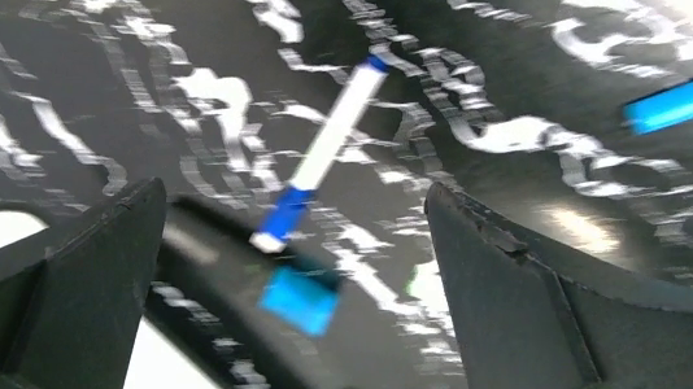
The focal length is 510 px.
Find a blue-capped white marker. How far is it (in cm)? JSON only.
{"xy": [369, 75], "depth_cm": 22.7}
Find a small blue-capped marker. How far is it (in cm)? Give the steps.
Pixel: (688, 101)
Edge pixels: (668, 89), (679, 123)
Size in the image = √((679 − 668)² + (123 − 89)²) = 36 px
True size ≈ 1.3 cm
Depth = focal length × true size / size in the image = 510 × 1.3 / 36 = 18.4 cm
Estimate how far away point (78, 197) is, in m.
0.311
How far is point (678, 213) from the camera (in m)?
0.198
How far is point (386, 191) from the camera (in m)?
0.239
